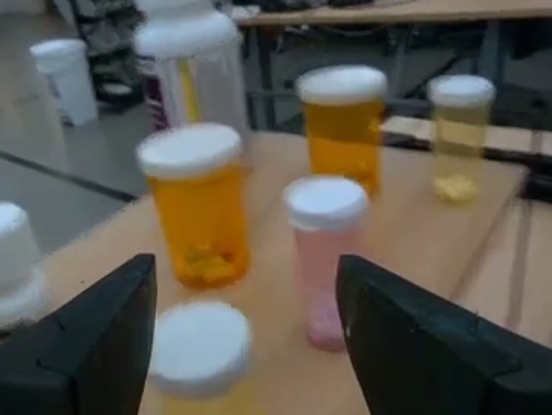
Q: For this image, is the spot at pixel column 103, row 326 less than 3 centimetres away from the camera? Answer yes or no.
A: No
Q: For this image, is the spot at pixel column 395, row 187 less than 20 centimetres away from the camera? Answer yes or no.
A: No
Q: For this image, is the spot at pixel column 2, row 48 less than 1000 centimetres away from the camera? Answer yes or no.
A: Yes
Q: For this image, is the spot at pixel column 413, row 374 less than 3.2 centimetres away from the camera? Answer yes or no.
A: No
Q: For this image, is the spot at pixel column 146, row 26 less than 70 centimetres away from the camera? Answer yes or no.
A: Yes
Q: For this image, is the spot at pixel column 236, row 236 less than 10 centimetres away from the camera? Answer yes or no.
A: No
